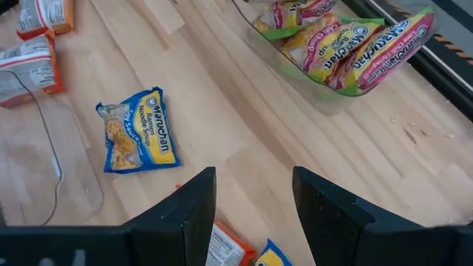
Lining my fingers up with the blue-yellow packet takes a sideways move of 16.6 cm left.
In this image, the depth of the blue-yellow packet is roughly 37.8 cm.
